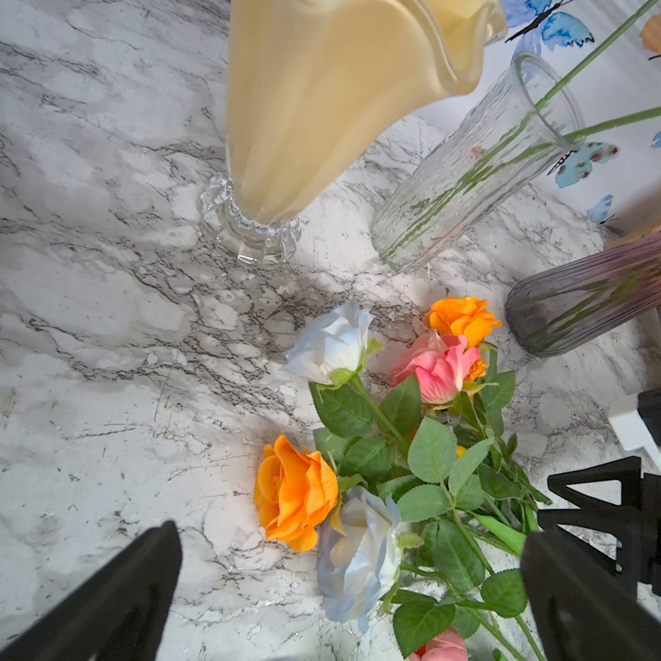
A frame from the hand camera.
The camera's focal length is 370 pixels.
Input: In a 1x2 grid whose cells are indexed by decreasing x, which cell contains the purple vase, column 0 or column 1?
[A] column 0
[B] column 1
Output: A
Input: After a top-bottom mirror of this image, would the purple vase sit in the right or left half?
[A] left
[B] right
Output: B
